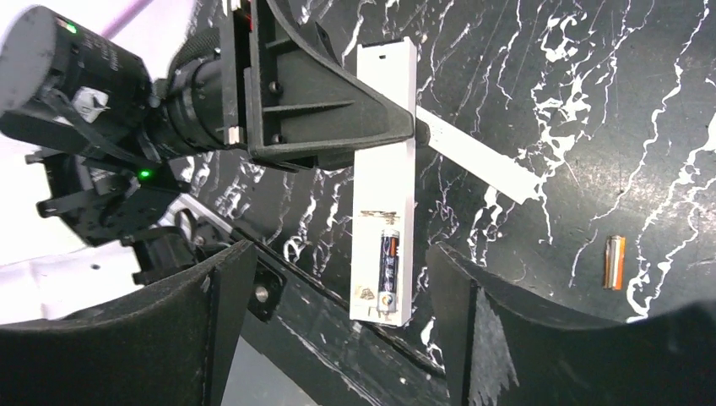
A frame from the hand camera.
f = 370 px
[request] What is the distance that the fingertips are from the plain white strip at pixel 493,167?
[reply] It measures 24.9 centimeters.
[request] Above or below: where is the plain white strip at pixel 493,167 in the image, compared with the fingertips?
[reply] The plain white strip at pixel 493,167 appears above the fingertips in the image.
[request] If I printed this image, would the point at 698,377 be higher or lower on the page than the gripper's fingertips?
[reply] In the image, the point at 698,377 appears lower than the gripper's fingertips.
